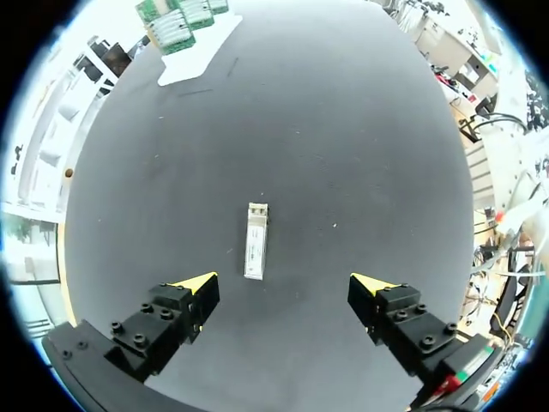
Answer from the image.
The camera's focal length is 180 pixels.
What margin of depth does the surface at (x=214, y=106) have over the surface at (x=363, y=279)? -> 2.6 inches.
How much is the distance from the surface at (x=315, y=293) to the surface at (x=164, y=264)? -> 5.2 inches.
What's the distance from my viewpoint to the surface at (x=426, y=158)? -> 5.6 inches.
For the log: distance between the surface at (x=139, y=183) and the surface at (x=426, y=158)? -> 12.3 inches.
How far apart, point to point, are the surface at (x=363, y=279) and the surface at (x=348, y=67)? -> 9.3 inches.
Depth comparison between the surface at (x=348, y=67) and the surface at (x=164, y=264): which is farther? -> The surface at (x=348, y=67).
